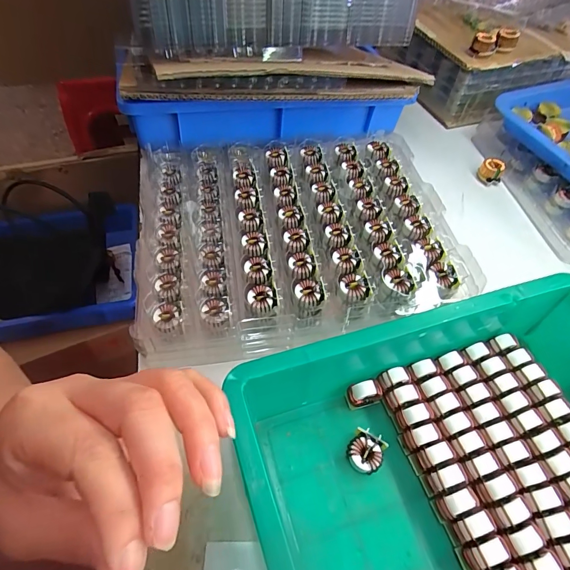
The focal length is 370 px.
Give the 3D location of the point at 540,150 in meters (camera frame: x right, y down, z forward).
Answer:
(0.330, -0.174, 0.482)

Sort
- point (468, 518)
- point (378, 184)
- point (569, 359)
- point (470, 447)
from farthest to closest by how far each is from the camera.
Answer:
1. point (378, 184)
2. point (569, 359)
3. point (470, 447)
4. point (468, 518)

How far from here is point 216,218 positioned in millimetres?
392

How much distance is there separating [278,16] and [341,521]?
479 mm

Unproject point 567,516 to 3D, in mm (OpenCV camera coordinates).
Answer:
(184, 151, 243)

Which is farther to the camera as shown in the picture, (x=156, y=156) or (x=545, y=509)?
(x=156, y=156)

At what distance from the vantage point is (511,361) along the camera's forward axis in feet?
1.008

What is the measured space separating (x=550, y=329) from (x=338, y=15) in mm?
391

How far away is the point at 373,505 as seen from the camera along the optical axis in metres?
0.265

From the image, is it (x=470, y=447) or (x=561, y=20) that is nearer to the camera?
(x=470, y=447)

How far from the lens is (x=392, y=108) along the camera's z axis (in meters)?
0.516

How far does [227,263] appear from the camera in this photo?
35.0 cm

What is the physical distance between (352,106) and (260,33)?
0.148 m

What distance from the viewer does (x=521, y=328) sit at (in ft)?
1.083

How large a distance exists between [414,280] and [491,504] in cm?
17.2

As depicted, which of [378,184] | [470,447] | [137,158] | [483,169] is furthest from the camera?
[137,158]

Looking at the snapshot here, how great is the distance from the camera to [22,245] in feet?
2.291

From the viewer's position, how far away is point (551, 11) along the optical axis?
0.572 meters

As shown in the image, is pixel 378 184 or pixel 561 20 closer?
pixel 378 184

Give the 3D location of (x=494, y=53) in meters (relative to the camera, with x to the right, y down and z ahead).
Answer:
(0.295, -0.327, 0.526)

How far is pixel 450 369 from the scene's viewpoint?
11.84 inches

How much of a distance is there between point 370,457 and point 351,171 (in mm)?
294

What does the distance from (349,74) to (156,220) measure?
0.279 meters
